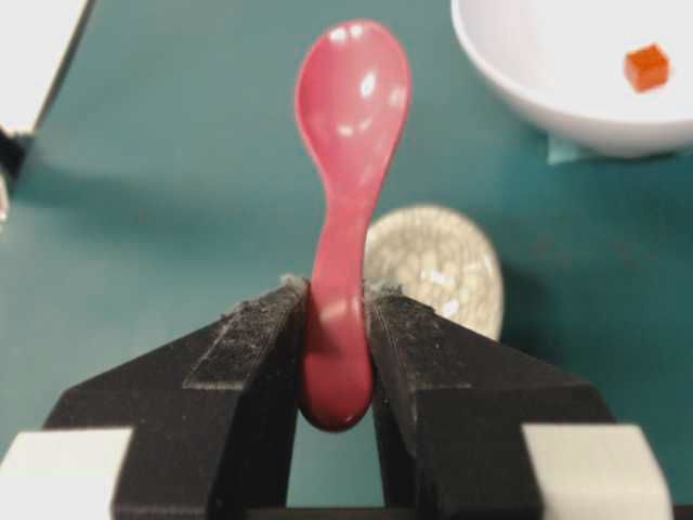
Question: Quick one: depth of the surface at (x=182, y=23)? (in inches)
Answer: 18.5 inches.

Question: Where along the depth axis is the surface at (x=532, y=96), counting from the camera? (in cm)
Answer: 26.6 centimeters.

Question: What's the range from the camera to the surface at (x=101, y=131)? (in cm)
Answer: 42.9 centimeters.

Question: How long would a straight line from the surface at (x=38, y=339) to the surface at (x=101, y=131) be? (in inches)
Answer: 5.6 inches.

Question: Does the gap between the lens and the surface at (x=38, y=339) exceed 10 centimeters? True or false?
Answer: True.

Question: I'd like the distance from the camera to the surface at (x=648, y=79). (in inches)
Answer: 12.6 inches.

